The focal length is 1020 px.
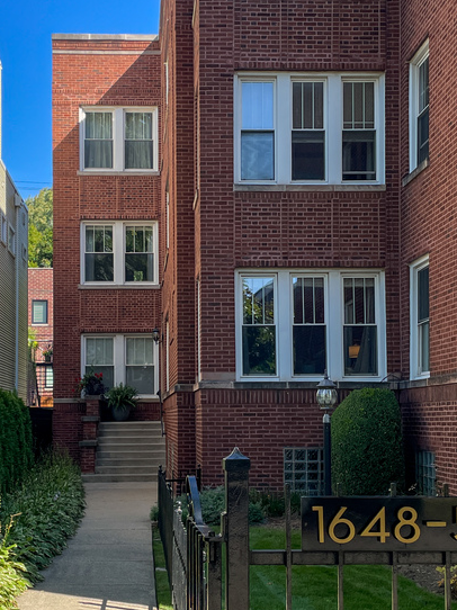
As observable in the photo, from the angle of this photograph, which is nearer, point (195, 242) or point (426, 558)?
point (426, 558)

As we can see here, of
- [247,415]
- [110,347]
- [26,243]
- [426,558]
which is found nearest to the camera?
[426,558]

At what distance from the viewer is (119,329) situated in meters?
29.6

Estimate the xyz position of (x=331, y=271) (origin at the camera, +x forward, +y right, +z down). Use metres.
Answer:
(17.44, 1.77, -0.57)

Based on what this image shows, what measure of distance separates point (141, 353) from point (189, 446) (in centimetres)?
1130

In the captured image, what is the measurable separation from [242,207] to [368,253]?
90.0 inches

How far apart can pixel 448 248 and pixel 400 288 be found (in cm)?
276

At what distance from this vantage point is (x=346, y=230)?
1732cm

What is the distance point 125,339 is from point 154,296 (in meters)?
1.51

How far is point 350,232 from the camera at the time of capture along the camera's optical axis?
17321mm

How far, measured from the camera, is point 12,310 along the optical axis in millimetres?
31510

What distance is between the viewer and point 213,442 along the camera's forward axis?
17.1 meters

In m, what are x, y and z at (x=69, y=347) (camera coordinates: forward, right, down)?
(29.41, -4.60, 1.22)

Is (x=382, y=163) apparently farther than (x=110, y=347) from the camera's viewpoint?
No

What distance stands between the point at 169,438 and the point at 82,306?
8.11 metres

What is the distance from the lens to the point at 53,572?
1146cm

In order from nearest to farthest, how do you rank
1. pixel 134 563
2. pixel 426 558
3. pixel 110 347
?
pixel 426 558, pixel 134 563, pixel 110 347

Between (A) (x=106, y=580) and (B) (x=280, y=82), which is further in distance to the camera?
(B) (x=280, y=82)

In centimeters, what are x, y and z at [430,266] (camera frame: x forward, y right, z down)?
(1509, 300, -58)

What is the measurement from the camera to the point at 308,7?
17348 mm

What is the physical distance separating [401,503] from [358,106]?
14.8m

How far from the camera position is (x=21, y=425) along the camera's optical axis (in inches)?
843

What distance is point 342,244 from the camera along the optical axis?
56.8 feet
